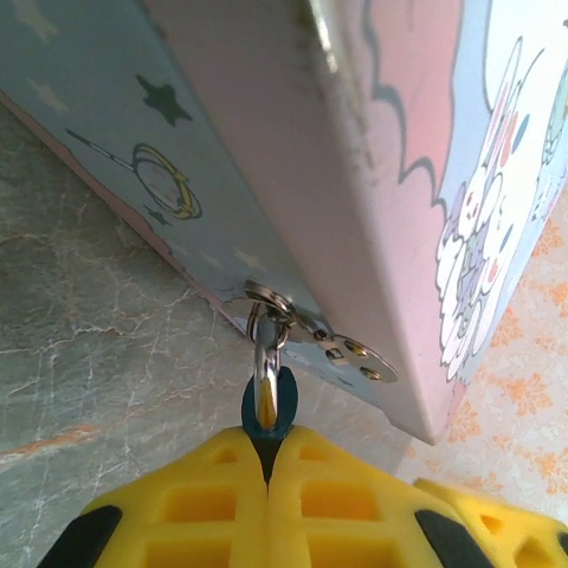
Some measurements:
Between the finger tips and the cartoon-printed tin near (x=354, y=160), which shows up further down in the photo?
The finger tips.
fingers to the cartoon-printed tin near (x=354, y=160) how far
Roughly 6.6 cm.
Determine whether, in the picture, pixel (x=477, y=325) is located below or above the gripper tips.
Above.
